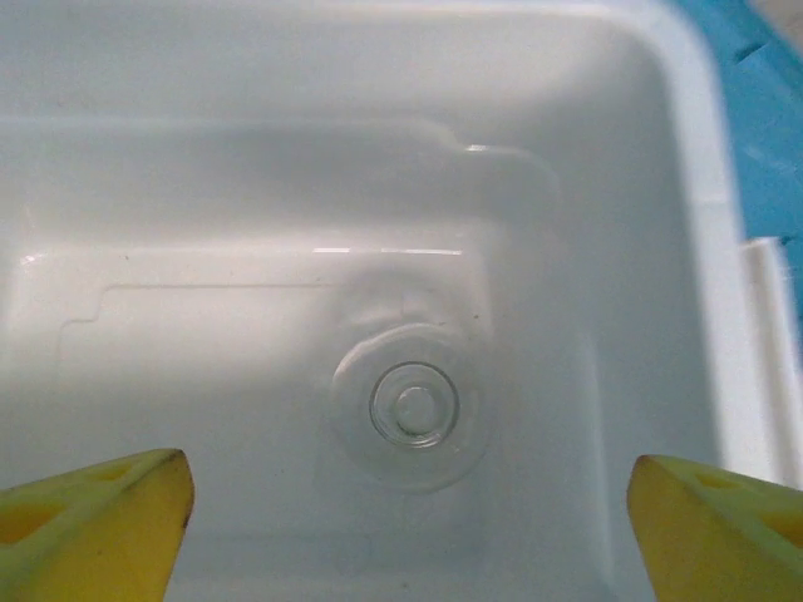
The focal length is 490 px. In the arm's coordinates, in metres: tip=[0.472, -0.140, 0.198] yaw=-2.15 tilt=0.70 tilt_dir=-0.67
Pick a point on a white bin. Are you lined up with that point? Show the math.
White bin: pixel (274, 206)
Going straight down, the gripper lands at: (384, 437)
Error right in the picture ≈ -0.057 m
Error up in the picture ≈ 0.111 m
Picture right, in the arm's axes = (cos(yaw), sin(yaw)) = (cos(-2.15), sin(-2.15)) = (-0.547, -0.837)
Picture up, in the arm's axes = (-sin(yaw), cos(yaw)) = (0.837, -0.547)
Move = error right × picture right + error up × picture up = -0.057 × (-0.547, -0.837) + 0.111 × (0.837, -0.547) = (0.124, -0.013) m
Goal = tip + move = (0.472, -0.140) + (0.124, -0.013) = (0.596, -0.153) m
Length of the move = √(0.124² + (-0.013)²) = 0.125 m
Lined up (within 0.02 m)? 0.125 ≥ 0.02, so no
